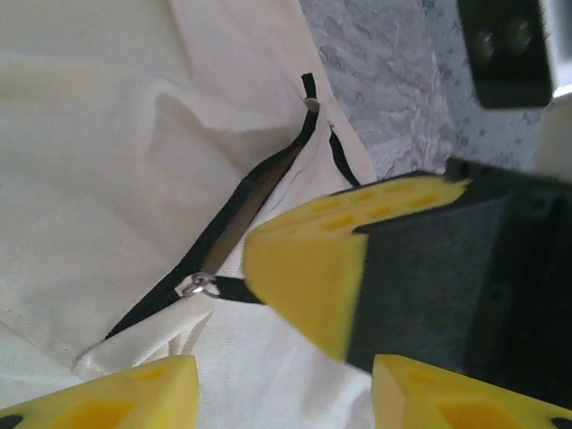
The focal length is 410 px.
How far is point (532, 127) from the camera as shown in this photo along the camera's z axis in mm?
601

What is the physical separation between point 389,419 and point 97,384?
5.7 cm

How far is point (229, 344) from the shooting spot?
0.258 metres

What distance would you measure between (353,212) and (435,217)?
2.6 cm

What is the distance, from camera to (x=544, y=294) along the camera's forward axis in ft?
0.362

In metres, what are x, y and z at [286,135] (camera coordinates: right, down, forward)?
(0.000, -0.061, 0.318)

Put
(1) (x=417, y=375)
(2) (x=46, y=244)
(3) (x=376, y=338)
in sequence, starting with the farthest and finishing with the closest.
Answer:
(2) (x=46, y=244)
(3) (x=376, y=338)
(1) (x=417, y=375)

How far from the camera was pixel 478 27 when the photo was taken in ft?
0.421

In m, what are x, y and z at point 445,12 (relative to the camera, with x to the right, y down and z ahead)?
(0.258, -0.325, 0.665)

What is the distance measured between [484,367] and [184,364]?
85 millimetres

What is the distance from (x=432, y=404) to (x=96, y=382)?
61 millimetres

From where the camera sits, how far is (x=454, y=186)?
11.6 cm

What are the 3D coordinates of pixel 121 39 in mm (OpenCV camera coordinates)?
(-95, -101, 236)

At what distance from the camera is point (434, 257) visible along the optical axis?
100 mm

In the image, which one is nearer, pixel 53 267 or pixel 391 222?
pixel 391 222

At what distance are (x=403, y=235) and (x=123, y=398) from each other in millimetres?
68

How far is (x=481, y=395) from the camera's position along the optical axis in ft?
0.232

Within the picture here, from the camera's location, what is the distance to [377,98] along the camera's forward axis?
0.471 meters

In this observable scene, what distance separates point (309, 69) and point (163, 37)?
0.157m

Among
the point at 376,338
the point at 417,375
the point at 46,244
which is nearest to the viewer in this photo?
the point at 417,375

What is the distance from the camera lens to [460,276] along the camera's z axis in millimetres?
102

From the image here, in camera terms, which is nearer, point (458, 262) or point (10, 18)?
point (458, 262)

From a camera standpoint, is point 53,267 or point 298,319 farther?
point 53,267
